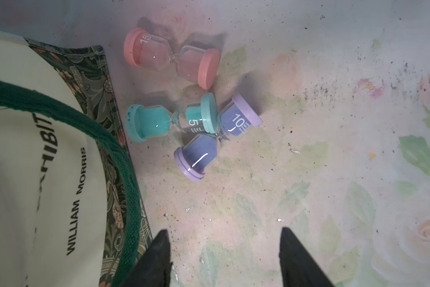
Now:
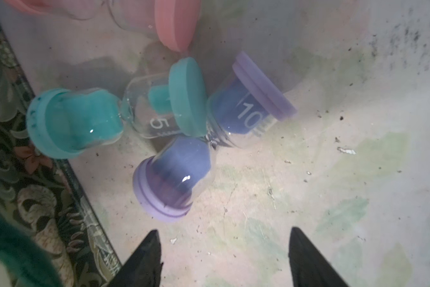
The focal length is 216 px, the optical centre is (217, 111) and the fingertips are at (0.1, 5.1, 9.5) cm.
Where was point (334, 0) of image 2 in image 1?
[285, 71]
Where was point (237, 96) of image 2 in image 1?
[234, 114]
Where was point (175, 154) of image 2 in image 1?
[198, 143]
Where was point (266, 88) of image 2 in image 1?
[249, 111]
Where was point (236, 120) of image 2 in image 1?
[232, 124]
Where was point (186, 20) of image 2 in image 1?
[212, 75]
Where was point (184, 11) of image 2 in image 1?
[211, 71]
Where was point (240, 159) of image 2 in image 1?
[234, 154]
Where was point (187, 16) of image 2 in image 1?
[212, 73]
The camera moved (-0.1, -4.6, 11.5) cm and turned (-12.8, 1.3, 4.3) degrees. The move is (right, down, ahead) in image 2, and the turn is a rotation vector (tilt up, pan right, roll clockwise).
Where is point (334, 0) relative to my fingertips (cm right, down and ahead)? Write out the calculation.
Same point in image 1: (285, 71)
Lens distortion: small
Corrected for the turn = (285, 71) rotated by (12.8, -1.3, -4.3) degrees = (279, 13)
Disparity in x = 279 - 334 = -55 px
Pixels from centre = 279 - 217 = 62 px
Depth = (focal length * move right - pixels from centre * move ahead) / disparity = (216 * (-0.1) - 62 * 11.5) / (-55) = (-21.6 - 713) / (-55) = -734.6 / (-55) = 13.4 cm
Right of the camera: about 7.3 cm
Down from the camera: about -6.5 cm
Offset = (right, down, depth) - fingertips = (7.3, -6.5, 13.4) - (0.1, 5.1, 9.5) = (7.2, -11.6, 3.9) cm
Would the fingertips close on that exact spot? no
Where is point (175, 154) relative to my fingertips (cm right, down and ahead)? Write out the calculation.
Same point in image 1: (198, 143)
Lens distortion: small
Corrected for the turn = (198, 143) rotated by (12.8, -1.3, -4.3) degrees = (194, 96)
Disparity in y = 96 - 154 = -58 px
Pixels from centre = 96 - 111 = -15 px
Depth = (focal length * move down - pixels from centre * move ahead) / disparity = (216 * (-4.6) - (-15) * 11.5) / (-58) = (-993.6 - (-172.5)) / (-58) = -821.1 / (-58) = 14.2 cm
Right of the camera: about -2.8 cm
Down from the camera: about 2.6 cm
Offset = (right, down, depth) - fingertips = (-2.8, 2.6, 14.2) - (0.1, 5.1, 9.5) = (-2.9, -2.5, 4.7) cm
Would the fingertips close on that exact spot? no
